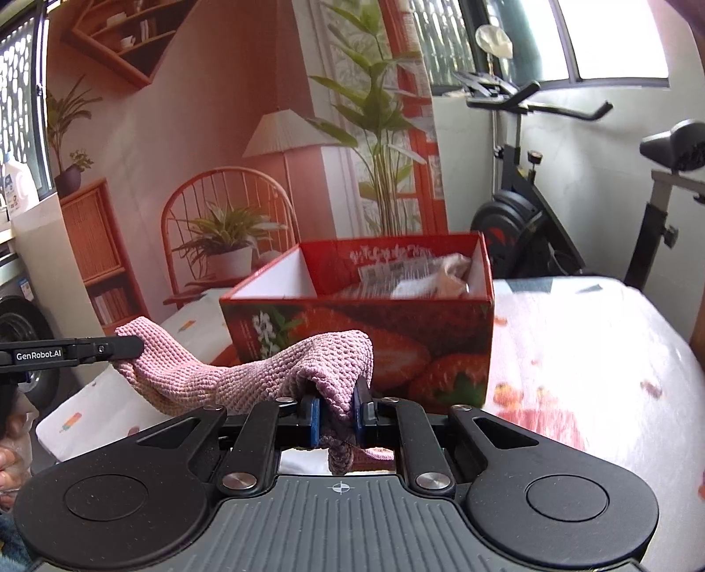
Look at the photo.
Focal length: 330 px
1. Estimate the true distance between pixel (x=529, y=364) and pixel (x=539, y=132). Answer in metres.
1.199
2. Estimate the true distance between pixel (x=555, y=394) and pixel (x=569, y=116). Answer in metres.
1.106
3. Estimate the true distance between pixel (x=485, y=449) and pixel (x=304, y=193). Answer in metres.
0.959
4. which is nearer, pixel (x=539, y=132) or pixel (x=529, y=364)
pixel (x=529, y=364)
